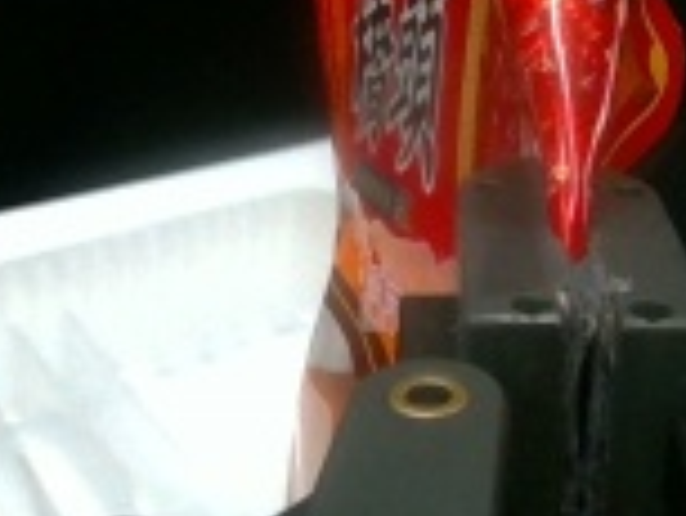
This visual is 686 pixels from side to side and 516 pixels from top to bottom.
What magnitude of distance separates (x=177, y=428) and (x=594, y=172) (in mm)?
460

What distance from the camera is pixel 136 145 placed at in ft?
4.95

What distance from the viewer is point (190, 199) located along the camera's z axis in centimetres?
73.0

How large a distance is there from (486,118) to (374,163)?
4.1 centimetres

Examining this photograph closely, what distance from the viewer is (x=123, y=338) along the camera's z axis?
544mm

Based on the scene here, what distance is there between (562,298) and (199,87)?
148.1 centimetres

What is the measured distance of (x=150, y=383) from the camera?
21.90 inches

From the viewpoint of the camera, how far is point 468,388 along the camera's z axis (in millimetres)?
74

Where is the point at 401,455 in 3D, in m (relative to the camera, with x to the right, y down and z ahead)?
(0.004, 0.013, 0.067)

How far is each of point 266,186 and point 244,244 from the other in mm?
203

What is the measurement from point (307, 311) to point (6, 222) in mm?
218

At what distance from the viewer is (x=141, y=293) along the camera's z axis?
53.7 cm

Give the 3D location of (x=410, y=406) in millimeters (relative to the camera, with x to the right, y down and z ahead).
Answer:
(5, 11, 73)

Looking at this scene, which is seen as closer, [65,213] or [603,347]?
[603,347]

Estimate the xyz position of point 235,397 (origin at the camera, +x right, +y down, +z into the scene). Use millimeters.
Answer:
(-57, 76, 553)

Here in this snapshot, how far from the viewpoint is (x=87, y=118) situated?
4.730 ft

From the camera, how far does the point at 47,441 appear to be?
1.672ft

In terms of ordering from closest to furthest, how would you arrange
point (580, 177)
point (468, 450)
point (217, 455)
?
1. point (468, 450)
2. point (580, 177)
3. point (217, 455)

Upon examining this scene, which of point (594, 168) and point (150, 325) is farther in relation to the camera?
point (150, 325)

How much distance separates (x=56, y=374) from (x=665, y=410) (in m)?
0.48

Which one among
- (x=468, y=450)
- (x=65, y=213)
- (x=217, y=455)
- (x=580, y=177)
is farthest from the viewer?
(x=65, y=213)

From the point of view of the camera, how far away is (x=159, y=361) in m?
0.56
